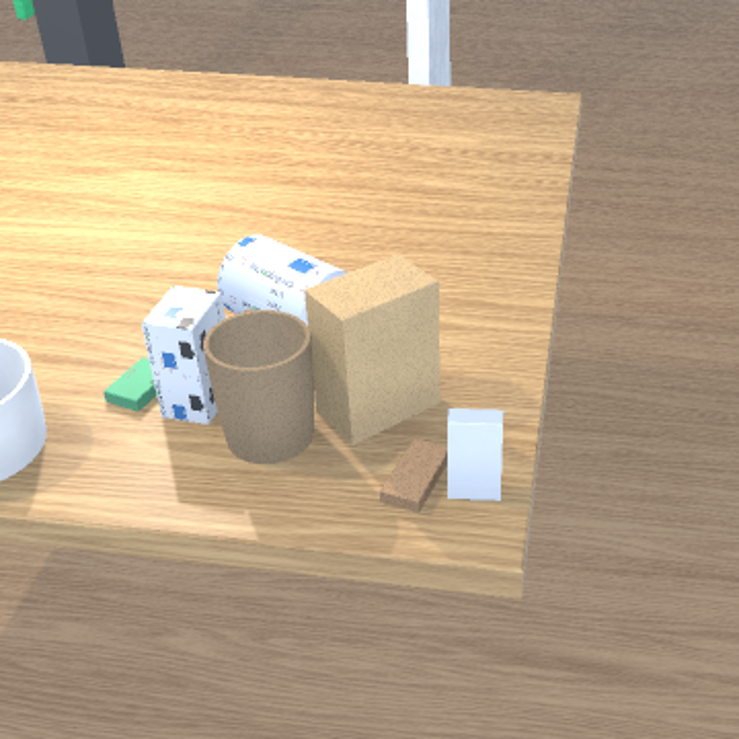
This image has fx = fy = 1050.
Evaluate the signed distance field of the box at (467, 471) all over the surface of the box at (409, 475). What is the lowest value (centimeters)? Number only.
0.9
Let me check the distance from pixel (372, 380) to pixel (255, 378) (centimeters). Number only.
9.4
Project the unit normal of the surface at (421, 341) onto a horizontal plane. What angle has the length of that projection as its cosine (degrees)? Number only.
0
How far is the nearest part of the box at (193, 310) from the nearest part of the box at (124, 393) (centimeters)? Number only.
1.2
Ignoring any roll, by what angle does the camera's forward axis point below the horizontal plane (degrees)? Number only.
36
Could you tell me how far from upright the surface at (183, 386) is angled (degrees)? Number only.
0
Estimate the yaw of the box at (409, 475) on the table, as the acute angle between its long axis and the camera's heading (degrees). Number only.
27
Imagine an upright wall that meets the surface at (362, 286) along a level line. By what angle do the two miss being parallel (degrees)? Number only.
90
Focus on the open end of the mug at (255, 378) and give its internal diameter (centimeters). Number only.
7.1
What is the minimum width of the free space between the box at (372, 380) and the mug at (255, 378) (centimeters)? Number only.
0.5
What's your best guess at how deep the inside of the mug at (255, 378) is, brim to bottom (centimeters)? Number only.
8.8
